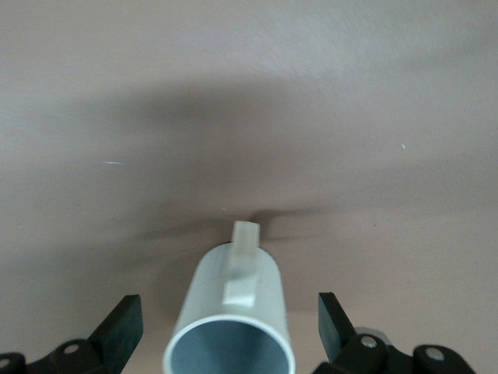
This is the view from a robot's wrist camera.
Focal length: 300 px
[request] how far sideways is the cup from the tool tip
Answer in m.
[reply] 0.008 m right
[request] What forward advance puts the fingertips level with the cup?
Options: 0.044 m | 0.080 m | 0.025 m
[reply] 0.080 m
